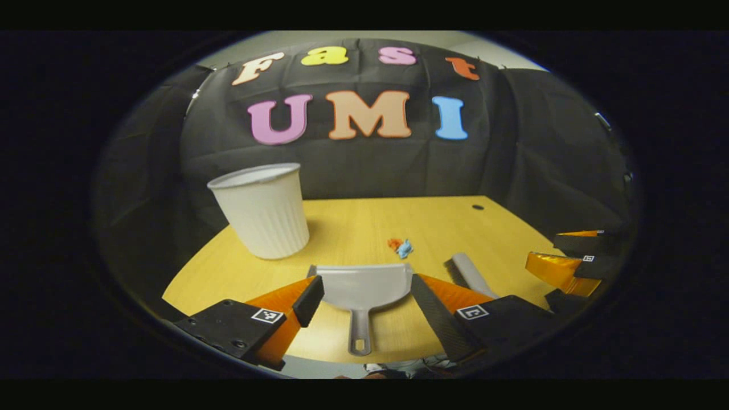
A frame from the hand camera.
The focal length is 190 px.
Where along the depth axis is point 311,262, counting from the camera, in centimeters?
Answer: That's 36.8 cm.
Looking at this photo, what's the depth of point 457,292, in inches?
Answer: Approximately 3.7 in.
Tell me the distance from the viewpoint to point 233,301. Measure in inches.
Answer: I'd say 2.8 in.
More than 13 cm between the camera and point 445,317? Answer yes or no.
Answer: No
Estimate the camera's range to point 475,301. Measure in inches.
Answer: 3.1 in, roughly.
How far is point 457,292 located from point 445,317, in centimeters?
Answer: 3.2 cm
